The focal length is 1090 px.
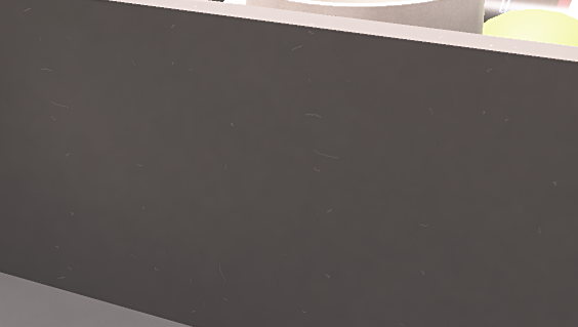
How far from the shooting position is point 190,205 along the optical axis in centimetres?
38.0

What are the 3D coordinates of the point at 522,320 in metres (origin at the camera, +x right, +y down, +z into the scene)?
(0.071, 0.048, 0.331)

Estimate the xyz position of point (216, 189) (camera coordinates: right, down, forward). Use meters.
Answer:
(-0.024, 0.009, 0.371)

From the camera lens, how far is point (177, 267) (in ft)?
1.291

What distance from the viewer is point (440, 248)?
0.336 meters

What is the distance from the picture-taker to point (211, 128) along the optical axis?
0.362 metres

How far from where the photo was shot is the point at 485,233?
12.84 inches

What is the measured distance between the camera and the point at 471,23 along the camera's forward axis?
38.5 centimetres

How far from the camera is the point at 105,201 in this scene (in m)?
0.399

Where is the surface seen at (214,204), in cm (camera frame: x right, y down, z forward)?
(-2.5, 1.4, 37.4)

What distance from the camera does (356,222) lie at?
1.141ft

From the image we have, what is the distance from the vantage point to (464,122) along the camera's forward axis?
0.316 m

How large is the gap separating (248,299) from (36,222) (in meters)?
0.095
